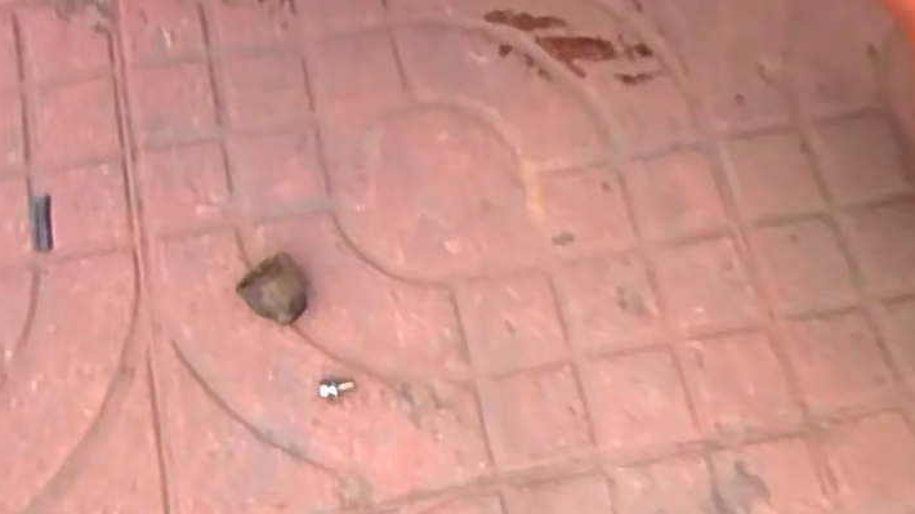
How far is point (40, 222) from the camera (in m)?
0.50
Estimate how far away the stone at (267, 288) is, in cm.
47.8
